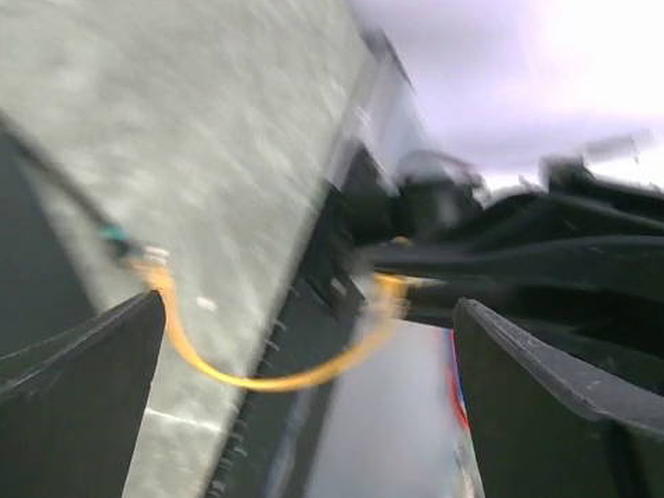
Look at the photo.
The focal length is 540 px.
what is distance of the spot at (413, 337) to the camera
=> 0.745 m.
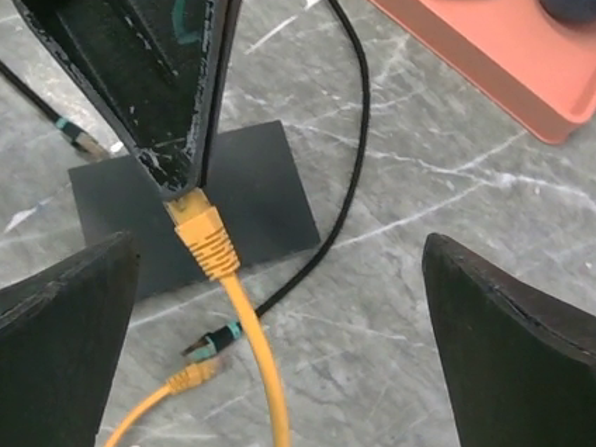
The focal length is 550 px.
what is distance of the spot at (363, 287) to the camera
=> 0.435 m.
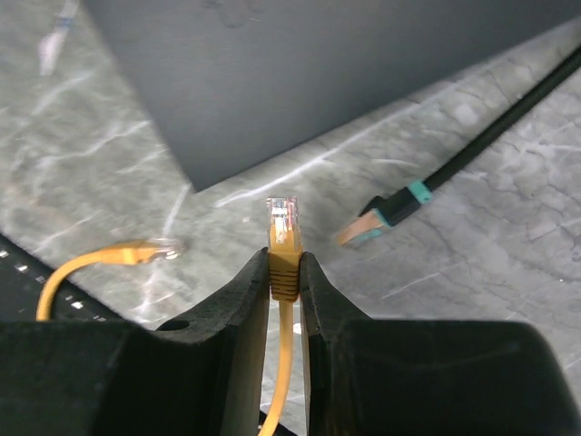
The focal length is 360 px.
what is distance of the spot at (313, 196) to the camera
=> 0.163 m.
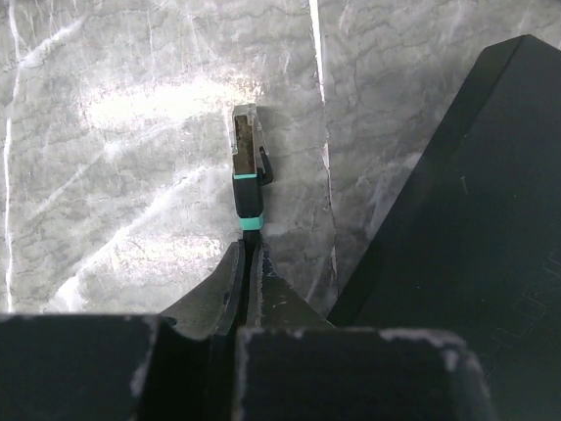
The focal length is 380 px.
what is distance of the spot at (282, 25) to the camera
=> 0.133 m.
